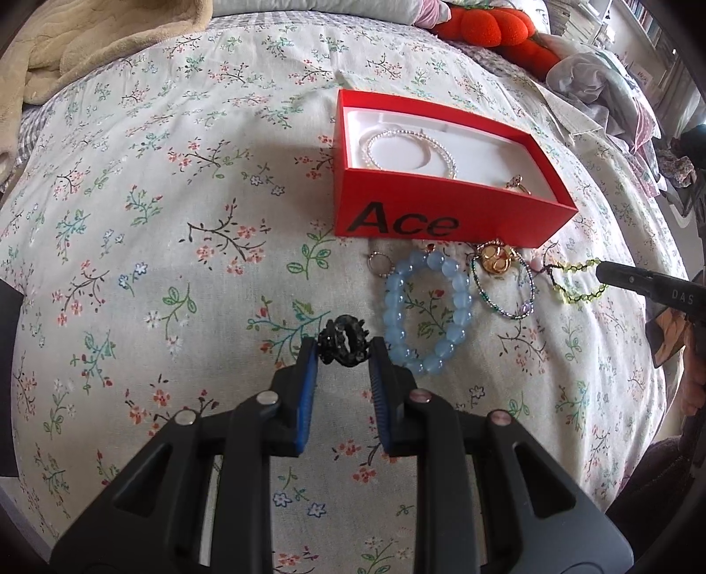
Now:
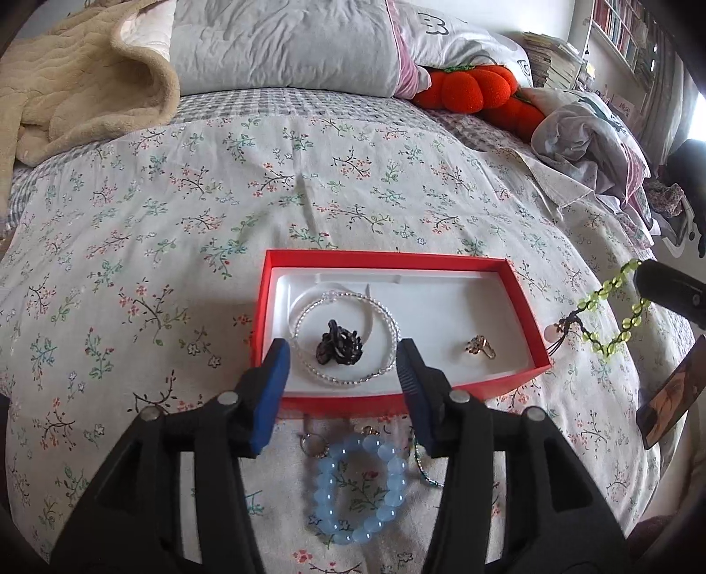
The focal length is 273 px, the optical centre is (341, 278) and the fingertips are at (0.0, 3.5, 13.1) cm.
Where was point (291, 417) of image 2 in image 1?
[357, 235]
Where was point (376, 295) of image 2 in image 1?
[430, 135]
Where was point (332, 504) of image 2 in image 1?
[402, 327]
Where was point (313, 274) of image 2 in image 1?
[377, 114]
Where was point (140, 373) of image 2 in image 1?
[197, 204]
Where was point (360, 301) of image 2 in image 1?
[417, 138]
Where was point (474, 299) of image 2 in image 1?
[507, 157]
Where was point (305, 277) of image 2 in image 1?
[369, 116]
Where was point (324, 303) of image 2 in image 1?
[387, 136]
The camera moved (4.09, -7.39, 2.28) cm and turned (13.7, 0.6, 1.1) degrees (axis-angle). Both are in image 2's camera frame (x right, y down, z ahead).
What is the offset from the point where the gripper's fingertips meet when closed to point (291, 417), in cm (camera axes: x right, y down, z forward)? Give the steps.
Match in image 1: (357, 235)
Lens distortion: too large to triangulate
Depth by eye ≈ 15.0 cm
Right of the camera ≈ -3.1 cm
Down from the camera ≈ 8.5 cm
From the fingertips = (right, down, depth) - fingertips = (-3.1, 8.5, 15.0) - (0.0, 3.5, 13.1) = (-3.1, 5.0, 1.9) cm
Between the fingers? no
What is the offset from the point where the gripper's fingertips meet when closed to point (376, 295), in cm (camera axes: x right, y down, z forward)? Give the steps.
Match in image 1: (430, 135)
Lens distortion: too large to triangulate
Depth by eye ≈ 17.7 cm
Right of the camera = (x - centre x) * depth / focal length = (376 - 341) * 17.7 / 273 = 2.3 cm
Down from the camera = (y - centre y) * depth / focal length = (295 - 278) * 17.7 / 273 = 1.1 cm
From the fingertips = (right, down, depth) - fingertips = (2.3, 1.1, 17.7) - (0.0, 3.5, 13.1) = (2.3, -2.4, 4.6) cm
Between the fingers? no
